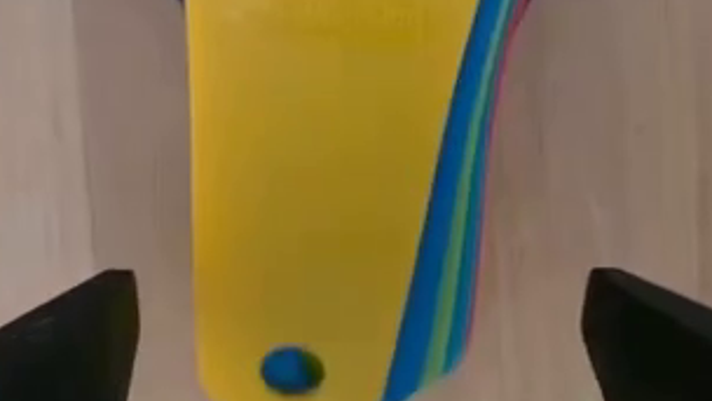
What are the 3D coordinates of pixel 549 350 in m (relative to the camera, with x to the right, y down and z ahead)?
(0.044, 0.035, 0.180)

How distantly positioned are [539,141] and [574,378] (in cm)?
5.6

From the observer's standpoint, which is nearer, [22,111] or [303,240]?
[303,240]

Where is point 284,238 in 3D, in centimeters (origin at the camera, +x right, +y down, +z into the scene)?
(-1.0, 0.5, 10.9)

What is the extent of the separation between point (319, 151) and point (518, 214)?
3.24 inches

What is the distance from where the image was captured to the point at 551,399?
18.2cm

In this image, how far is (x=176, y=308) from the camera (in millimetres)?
177

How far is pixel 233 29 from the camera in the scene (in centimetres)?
10.1

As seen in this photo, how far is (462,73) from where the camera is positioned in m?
0.11

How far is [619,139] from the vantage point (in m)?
0.17

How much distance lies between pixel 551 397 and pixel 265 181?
4.21 inches

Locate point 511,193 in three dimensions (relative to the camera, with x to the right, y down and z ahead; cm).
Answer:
(3.5, -0.2, 17.5)

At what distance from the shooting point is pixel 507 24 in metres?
0.11

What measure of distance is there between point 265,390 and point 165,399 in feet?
0.23

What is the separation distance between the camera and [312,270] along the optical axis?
0.11m

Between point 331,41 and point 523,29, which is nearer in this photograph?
point 331,41

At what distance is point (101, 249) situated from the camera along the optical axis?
175 millimetres

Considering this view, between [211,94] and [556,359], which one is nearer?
[211,94]

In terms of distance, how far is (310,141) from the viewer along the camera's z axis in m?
0.10

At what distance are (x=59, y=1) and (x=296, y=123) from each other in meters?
0.09

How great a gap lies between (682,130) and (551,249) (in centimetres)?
4.0
